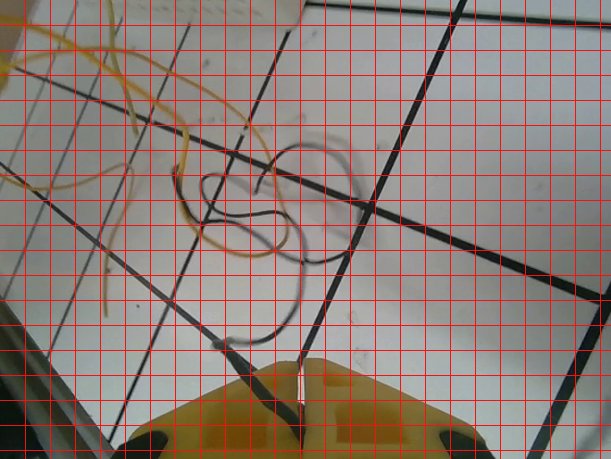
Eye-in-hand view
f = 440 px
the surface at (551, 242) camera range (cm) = 17
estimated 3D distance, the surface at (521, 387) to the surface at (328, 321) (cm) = 8
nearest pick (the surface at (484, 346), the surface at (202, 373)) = surface at (484, 346)
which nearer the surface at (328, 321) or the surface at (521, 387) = surface at (521, 387)
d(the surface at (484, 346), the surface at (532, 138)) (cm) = 9
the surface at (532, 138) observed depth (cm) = 18
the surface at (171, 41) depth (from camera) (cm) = 33
